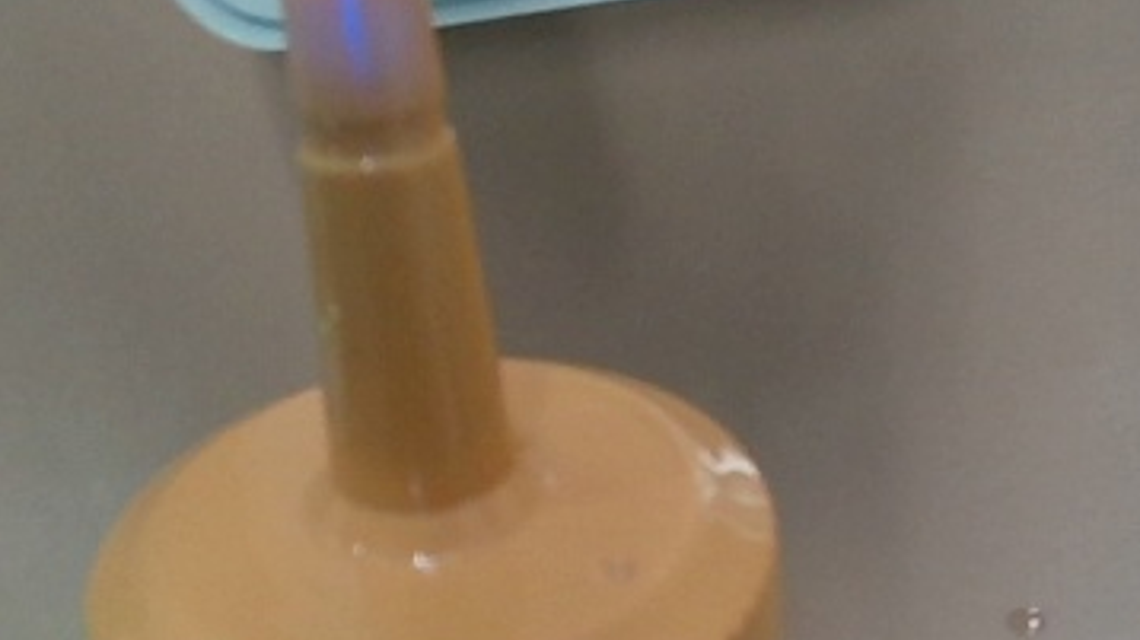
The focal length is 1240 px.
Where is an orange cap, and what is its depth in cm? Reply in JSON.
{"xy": [434, 632], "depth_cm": 7.6}
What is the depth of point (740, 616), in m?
0.080
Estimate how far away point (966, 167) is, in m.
0.241
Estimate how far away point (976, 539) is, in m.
0.290
